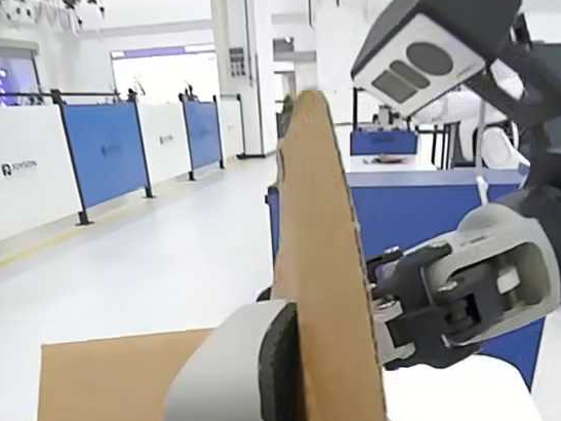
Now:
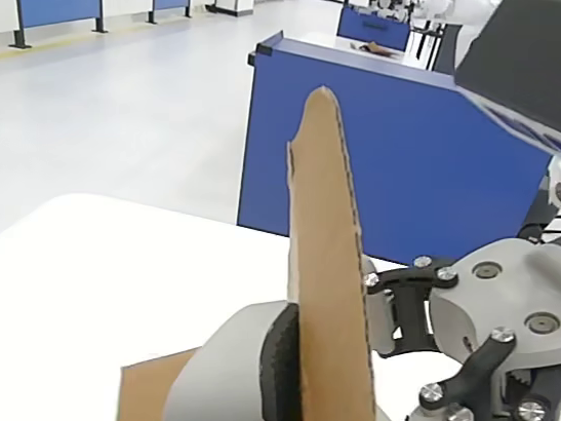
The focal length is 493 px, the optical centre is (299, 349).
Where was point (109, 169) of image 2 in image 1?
[167, 312]
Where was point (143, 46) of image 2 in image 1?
[187, 202]
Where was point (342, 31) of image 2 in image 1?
[354, 150]
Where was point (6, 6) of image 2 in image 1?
[69, 194]
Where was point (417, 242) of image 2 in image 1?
hidden
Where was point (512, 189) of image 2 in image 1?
hidden
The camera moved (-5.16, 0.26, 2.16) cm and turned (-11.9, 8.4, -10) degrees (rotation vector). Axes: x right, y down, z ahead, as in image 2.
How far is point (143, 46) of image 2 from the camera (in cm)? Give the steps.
Match in image 1: (187, 202)
Lens distortion: too large to triangulate
Depth ≈ 469.2 cm
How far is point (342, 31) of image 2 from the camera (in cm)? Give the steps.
Match in image 1: (354, 150)
Lens distortion: too large to triangulate
Depth ≈ 263.9 cm
